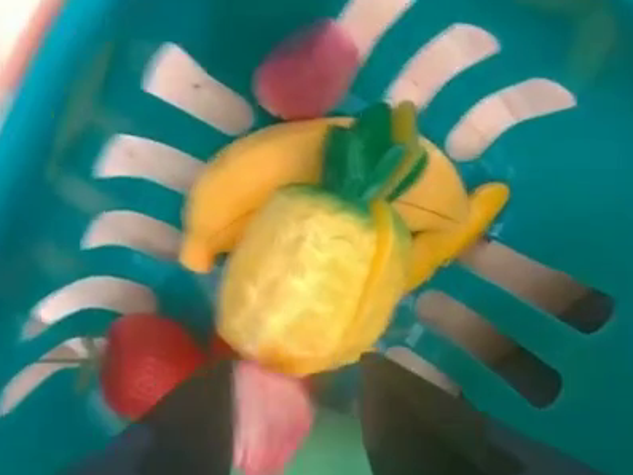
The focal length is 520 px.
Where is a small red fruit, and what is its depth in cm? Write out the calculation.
Pixel: (153, 357)
Endpoints: (102, 390), (181, 325)
Apparent size = √((181 - 102)² + (390 - 325)²) = 102 px
True size ≈ 3.6 cm
Depth = focal length · true size / apparent size = 520 · 3.6 / 102 = 18.4 cm
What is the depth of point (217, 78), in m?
0.181
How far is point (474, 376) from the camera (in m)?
0.200
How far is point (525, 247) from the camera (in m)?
0.188
